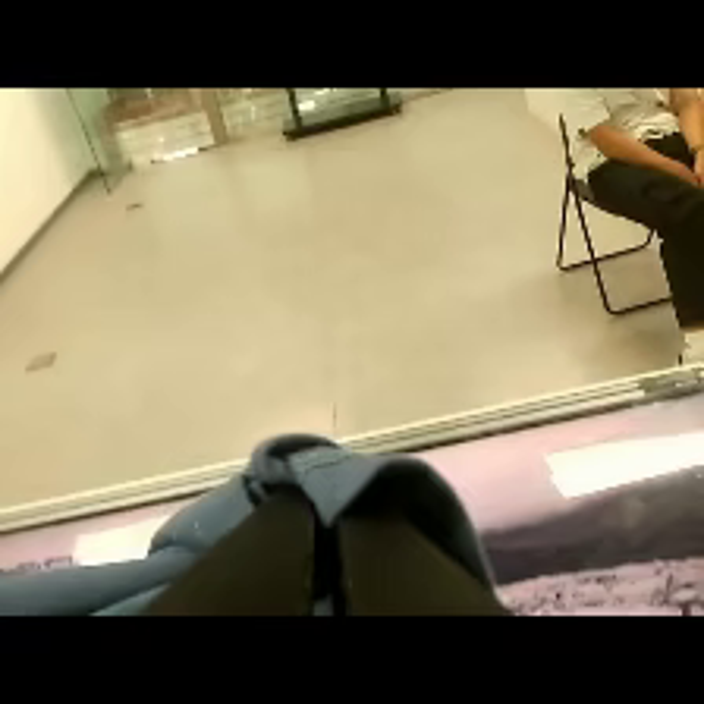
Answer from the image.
- what's the real distance the spot at pixel (564, 589) to the spot at pixel (495, 507)
[m]
- ~0.154 m
- Please compute the straight-line distance between the spot at pixel (557, 535) and the spot at pixel (136, 542). [m]
- ~0.640 m
- The spot at pixel (495, 507) — depth in m?
- ~1.046 m
- What's the range from the camera to the spot at pixel (564, 589) in m?
- ~0.935 m
- Depth reading at the spot at pixel (136, 542) in m?
- ~1.154 m
- which is deeper the spot at pixel (539, 407) or the spot at pixel (567, 586)
- the spot at pixel (539, 407)
- What's the straight distance from the spot at pixel (567, 586) over to the spot at pixel (605, 517) in m?
- ~0.126 m
